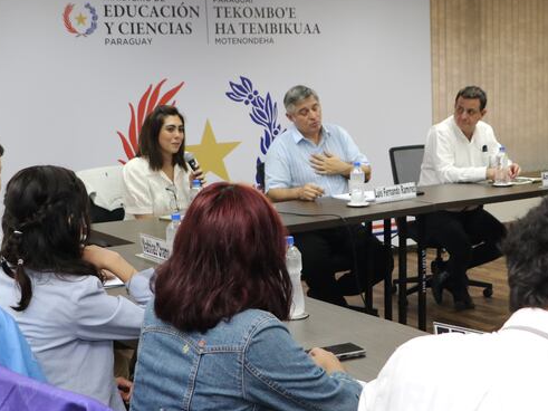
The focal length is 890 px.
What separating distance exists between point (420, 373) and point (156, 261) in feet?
6.97

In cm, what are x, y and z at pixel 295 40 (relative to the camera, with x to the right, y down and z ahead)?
(15, -114, 616)

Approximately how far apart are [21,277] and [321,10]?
180 inches

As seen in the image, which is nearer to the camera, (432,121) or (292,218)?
(292,218)

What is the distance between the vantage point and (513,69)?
746 cm

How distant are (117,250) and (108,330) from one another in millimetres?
1284

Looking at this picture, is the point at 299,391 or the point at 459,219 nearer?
the point at 299,391

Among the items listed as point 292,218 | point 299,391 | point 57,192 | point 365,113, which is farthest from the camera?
point 365,113

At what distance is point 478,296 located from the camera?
543 centimetres

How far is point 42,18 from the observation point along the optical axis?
5.27 m

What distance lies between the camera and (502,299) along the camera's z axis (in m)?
5.33

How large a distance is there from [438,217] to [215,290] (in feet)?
11.5

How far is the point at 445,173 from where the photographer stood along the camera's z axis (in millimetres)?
5012

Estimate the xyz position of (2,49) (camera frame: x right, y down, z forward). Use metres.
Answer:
(-1.56, -0.89, 5.15)

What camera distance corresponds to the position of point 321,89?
6.27 metres

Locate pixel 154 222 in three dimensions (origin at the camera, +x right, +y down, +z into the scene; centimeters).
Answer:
(-54, 8, 402)

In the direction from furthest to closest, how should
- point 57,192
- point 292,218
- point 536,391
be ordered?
point 292,218
point 57,192
point 536,391

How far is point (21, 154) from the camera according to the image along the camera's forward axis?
5241 mm

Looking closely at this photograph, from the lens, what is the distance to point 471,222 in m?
5.08

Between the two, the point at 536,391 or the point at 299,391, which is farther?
the point at 299,391

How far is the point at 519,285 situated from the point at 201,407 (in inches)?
26.0

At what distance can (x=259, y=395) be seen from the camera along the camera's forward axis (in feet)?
5.06

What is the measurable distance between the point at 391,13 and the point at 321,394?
5356 millimetres
